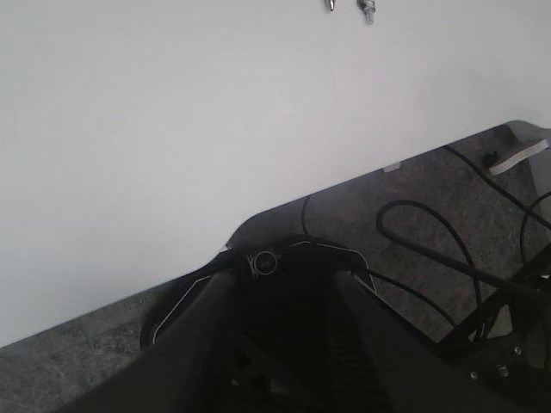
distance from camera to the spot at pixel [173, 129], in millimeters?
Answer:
333 mm or so.
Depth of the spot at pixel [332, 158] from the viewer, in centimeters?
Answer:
Maybe 37.6 cm.
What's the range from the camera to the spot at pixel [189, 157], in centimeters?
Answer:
33.5 cm.
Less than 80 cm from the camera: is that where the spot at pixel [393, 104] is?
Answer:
yes
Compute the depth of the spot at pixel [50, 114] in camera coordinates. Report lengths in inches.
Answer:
Depth: 12.0 in.
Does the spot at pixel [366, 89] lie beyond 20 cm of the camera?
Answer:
yes
